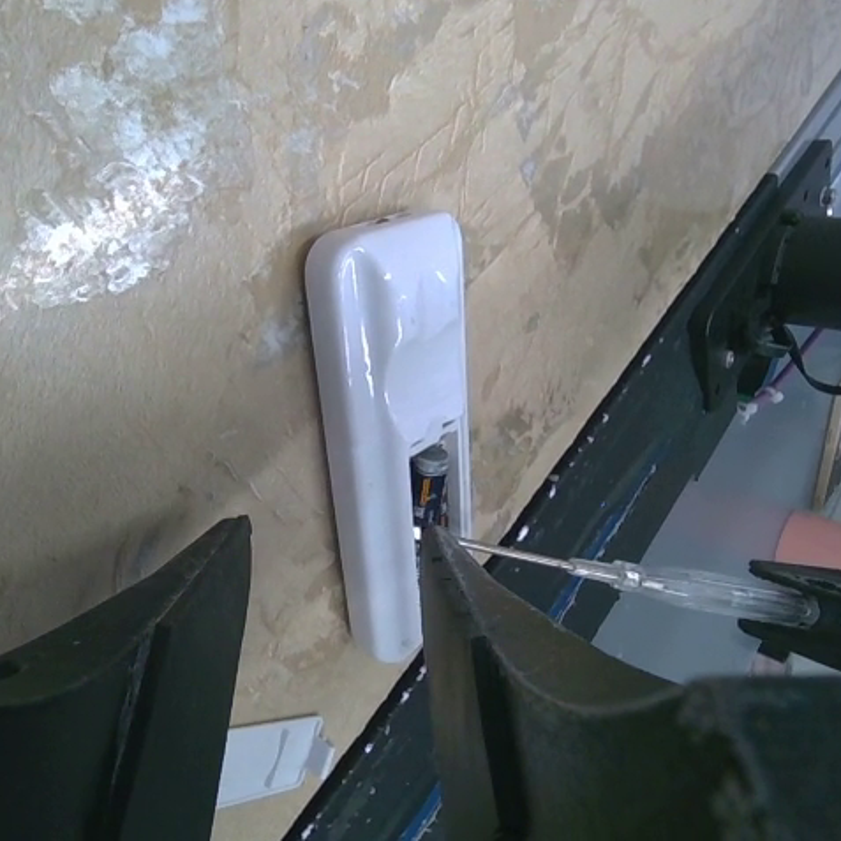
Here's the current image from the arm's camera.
[request] A vertical line sweeps across the photo from left to right. Which does it reach last, the battery seen at (432,462) or the thin screwdriver seen at (683,586)?
[reply] the thin screwdriver
[request] Which is nearer the left edge of the frame, the battery seen at (432,462) or the thin screwdriver seen at (683,586)?
[reply] the battery
